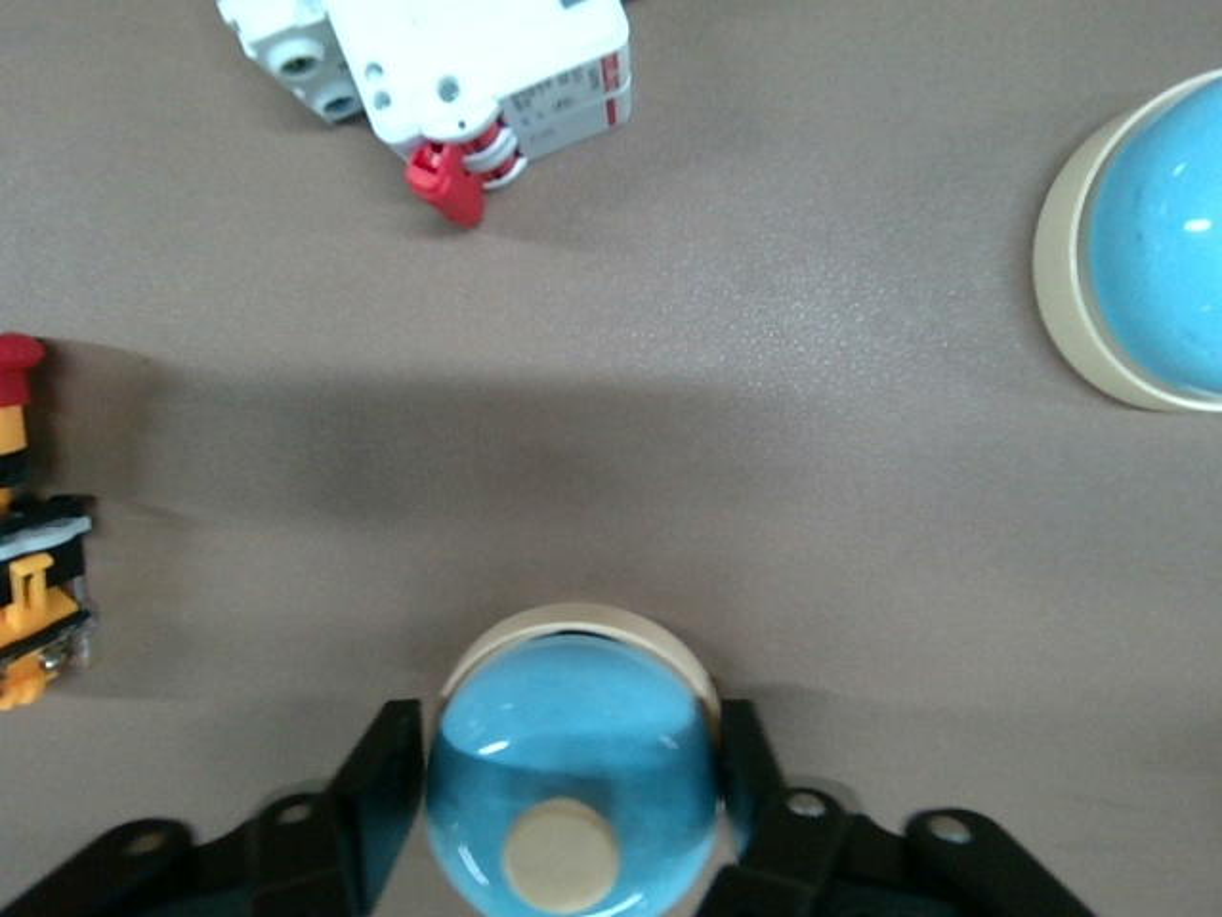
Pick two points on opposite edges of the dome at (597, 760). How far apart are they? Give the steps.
Actual span ≈ 5.5 cm
Opposite edges: (428, 760), (716, 760)
Span in the image = 716 - 428 = 288 px
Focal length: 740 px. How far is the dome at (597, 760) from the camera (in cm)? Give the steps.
Distance = focal length * actual span / span in the image = 740 * 5.5 / 288 = 14.1 cm
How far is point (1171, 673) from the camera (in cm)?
15.9
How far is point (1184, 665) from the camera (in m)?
0.159
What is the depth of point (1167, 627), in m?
0.158
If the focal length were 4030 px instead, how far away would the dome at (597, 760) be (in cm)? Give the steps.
Distance = focal length * actual span / span in the image = 4030 * 5.5 / 288 = 77.0 cm
